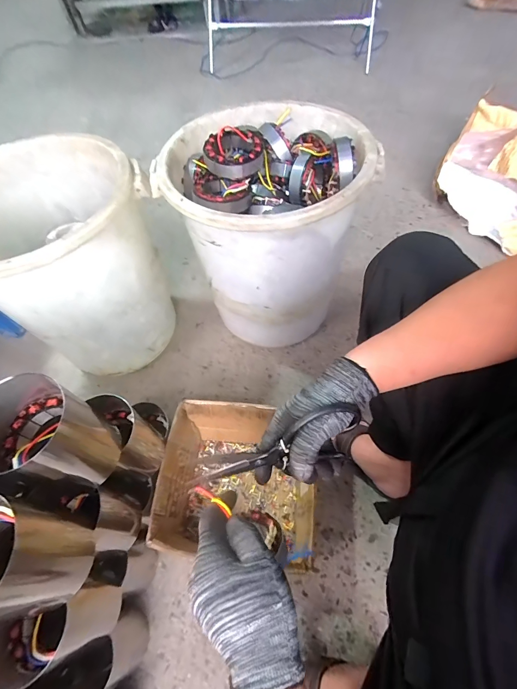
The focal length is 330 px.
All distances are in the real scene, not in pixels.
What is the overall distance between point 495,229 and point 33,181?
1304mm

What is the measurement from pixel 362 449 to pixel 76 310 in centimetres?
64.1

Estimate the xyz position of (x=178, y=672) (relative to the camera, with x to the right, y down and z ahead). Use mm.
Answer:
(-148, 604, 615)

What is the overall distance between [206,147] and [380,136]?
1.626 meters

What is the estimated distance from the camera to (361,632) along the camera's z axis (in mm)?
627

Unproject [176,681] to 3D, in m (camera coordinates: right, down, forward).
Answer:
(-0.149, 0.615, 0.609)

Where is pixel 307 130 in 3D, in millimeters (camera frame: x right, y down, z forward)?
(111, -481, 750)

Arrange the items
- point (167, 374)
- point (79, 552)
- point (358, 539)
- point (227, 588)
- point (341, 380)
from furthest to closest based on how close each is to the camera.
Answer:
point (167, 374), point (358, 539), point (79, 552), point (341, 380), point (227, 588)

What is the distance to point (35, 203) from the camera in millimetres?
810

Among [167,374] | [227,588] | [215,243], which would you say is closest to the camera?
[227,588]

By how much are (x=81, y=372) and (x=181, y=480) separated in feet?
1.562

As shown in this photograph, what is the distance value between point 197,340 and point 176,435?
353mm

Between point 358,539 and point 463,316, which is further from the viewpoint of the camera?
point 358,539

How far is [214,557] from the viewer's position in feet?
0.959

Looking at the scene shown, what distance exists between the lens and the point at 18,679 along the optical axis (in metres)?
0.431

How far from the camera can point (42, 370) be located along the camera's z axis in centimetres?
104.4

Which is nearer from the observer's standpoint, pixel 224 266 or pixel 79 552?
pixel 79 552

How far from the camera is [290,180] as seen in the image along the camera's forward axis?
2.293 feet

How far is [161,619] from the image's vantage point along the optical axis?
65.6cm

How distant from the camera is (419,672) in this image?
299mm

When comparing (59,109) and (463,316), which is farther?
(59,109)

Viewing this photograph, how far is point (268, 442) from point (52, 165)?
2.616 feet

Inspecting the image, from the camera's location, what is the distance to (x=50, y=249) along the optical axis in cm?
55.2
